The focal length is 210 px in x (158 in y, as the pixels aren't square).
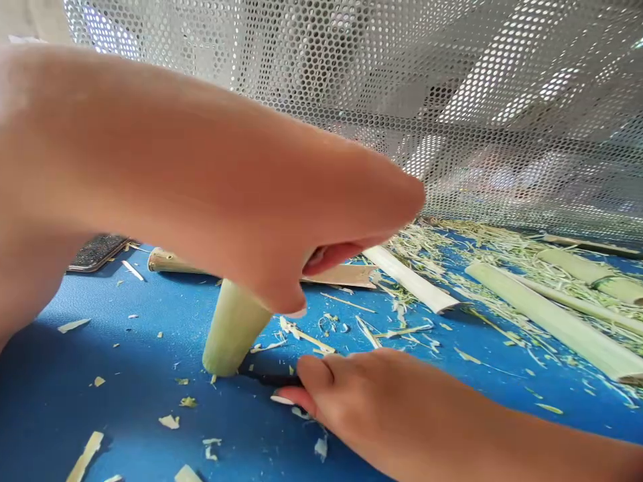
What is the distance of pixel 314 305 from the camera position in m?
0.253

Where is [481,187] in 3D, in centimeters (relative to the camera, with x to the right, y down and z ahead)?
(38.8, -18.3, 71.1)

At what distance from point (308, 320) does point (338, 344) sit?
0.119 feet

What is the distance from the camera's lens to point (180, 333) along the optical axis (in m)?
0.161

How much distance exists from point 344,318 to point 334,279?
7.0cm

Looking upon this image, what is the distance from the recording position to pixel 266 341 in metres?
0.188

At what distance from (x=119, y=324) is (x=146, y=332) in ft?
0.092

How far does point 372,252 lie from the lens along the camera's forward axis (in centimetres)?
38.5

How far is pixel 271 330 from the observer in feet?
0.664

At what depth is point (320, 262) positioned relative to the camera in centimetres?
10.7

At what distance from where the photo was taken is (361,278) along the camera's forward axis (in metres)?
0.321

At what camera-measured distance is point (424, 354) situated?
0.809ft

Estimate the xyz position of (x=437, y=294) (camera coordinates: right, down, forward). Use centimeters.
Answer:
(12.9, 8.3, 30.9)

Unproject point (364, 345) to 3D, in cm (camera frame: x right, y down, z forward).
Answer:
(3.8, 13.2, 22.7)

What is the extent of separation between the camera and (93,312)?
0.472 ft
